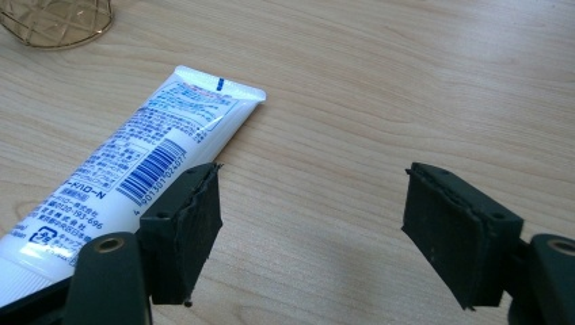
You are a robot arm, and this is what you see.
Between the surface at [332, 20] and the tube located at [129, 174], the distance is 19.5 cm.
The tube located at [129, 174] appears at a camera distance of 11.5 cm.
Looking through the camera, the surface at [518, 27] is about 23.9 cm away.
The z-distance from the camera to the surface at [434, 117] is 18.0 cm.
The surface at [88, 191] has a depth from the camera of 10.7 cm.
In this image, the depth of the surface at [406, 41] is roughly 22.3 cm.
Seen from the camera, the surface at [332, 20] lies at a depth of 23.5 cm.
